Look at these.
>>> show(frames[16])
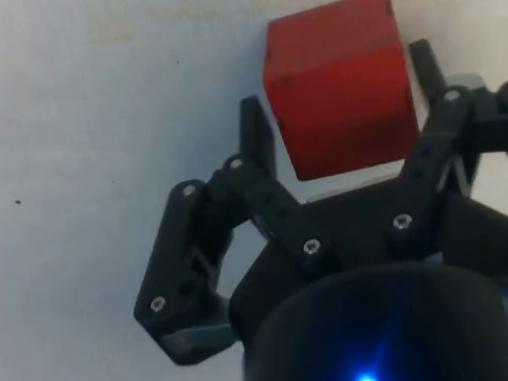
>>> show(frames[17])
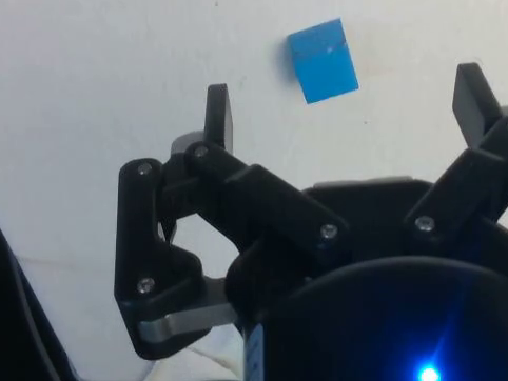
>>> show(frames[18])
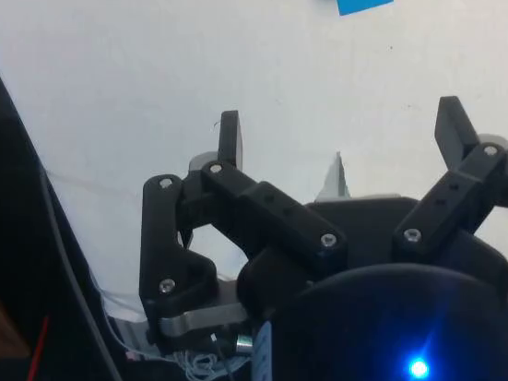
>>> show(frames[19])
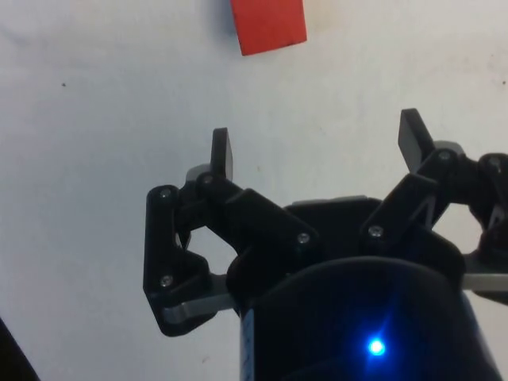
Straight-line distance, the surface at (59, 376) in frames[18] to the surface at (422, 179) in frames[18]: 83.6 centimetres.
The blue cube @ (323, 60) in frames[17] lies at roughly 55.6 centimetres from the camera.
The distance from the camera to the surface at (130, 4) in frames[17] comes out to 57.0 centimetres.
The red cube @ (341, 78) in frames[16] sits 21.3 centimetres from the camera.
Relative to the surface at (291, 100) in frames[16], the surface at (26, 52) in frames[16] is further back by 5.6 centimetres.
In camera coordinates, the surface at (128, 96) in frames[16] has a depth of 28.7 centimetres.
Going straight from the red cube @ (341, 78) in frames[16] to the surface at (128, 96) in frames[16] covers 11.3 centimetres.
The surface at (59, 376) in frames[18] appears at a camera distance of 114.9 centimetres.
